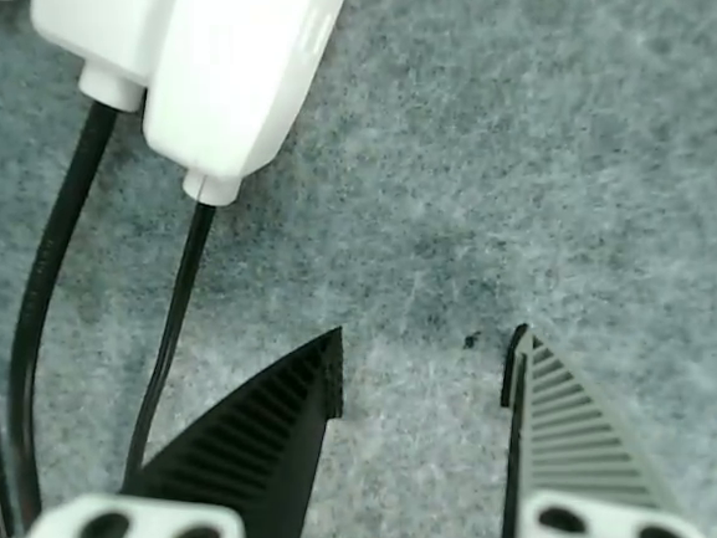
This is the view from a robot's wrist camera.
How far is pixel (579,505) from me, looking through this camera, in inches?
approximately 3.0 inches
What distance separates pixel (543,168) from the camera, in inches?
approximately 4.5 inches
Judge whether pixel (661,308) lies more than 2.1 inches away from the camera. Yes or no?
yes
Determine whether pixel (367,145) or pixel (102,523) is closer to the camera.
pixel (102,523)
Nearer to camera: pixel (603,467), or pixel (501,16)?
pixel (603,467)
